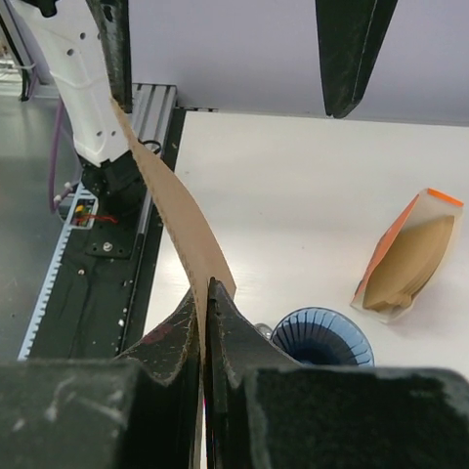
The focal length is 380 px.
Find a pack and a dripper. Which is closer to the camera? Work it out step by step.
Pack: pixel (410, 256), depth ~ 50.3 cm
Dripper: pixel (324, 338), depth ~ 38.8 cm
Comparison: 38.8 < 50.3
Closer: dripper
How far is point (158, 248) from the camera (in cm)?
59.2
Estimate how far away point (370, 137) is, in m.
0.710
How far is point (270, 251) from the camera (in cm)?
58.4
